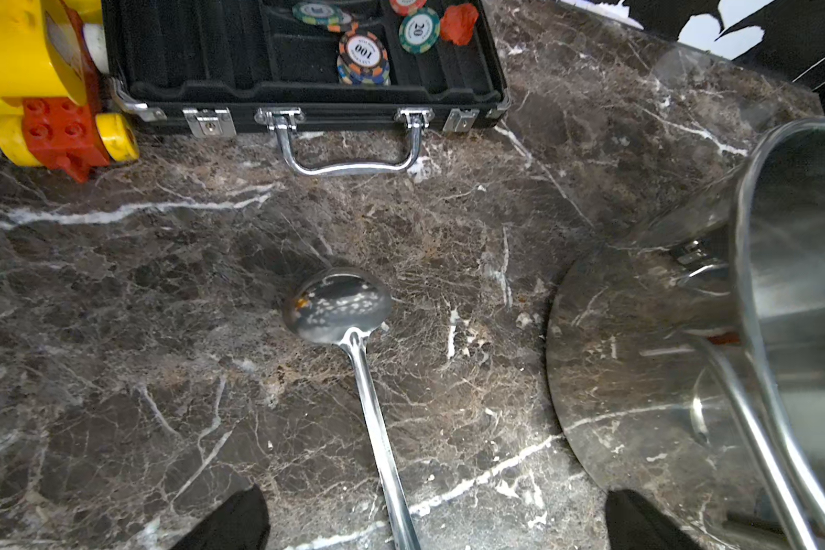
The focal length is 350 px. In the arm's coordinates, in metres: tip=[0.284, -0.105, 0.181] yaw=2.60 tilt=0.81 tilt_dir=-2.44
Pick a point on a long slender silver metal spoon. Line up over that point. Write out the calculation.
Long slender silver metal spoon: pixel (373, 413)
Where the gripper would land: (357, 450)
Offset right in the image ≈ 0.008 m
Offset up in the image ≈ 0.024 m
Image right, in the arm's axes = (cos(yaw), sin(yaw)) = (cos(2.60), sin(2.60)) = (-0.857, 0.516)
Image up, in the arm's axes = (-sin(yaw), cos(yaw)) = (-0.516, -0.857)
Move = offset right × image right + offset up × image up = 0.008 × (-0.857, 0.516) + 0.024 × (-0.516, -0.857) = (-0.019, -0.016) m
New position = tip + move = (0.284, -0.105) + (-0.019, -0.016) = (0.265, -0.121) m
Distance to move = √((-0.019)² + (-0.016)²) = 0.025 m
Lined up before moving (within 0.02 m)? 0.025 ≥ 0.02, so no
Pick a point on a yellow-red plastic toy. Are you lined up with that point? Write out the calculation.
Yellow-red plastic toy: pixel (32, 82)
Where the gripper would land: (357, 450)
Offset right in the image ≈ -0.189 m
Offset up in the image ≈ 0.183 m
Image right, in the arm's axes = (cos(yaw), sin(yaw)) = (cos(2.60), sin(2.60)) = (-0.857, 0.516)
Image up, in the arm's axes = (-sin(yaw), cos(yaw)) = (-0.516, -0.857)
Move = offset right × image right + offset up × image up = -0.189 × (-0.857, 0.516) + 0.183 × (-0.516, -0.857) = (0.068, -0.254) m
New position = tip + move = (0.284, -0.105) + (0.068, -0.254) = (0.352, -0.359) m
Distance to move = √(0.068² + (-0.254)²) = 0.263 m
Lined up (within 0.02 m)? 0.263 ≥ 0.02, so no
